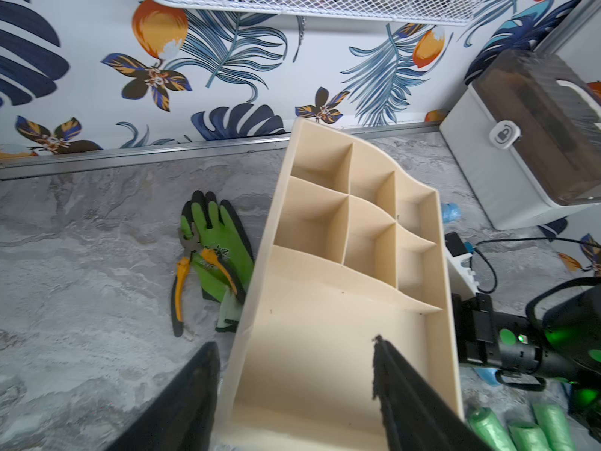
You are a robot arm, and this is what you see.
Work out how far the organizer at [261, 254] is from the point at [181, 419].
9.8 cm

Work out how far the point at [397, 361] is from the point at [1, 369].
47.9 cm

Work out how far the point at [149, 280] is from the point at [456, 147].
74.2 cm

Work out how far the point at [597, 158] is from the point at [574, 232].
29.1 cm

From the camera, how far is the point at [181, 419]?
6.9 cm

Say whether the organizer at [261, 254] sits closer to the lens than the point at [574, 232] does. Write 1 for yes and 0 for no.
1

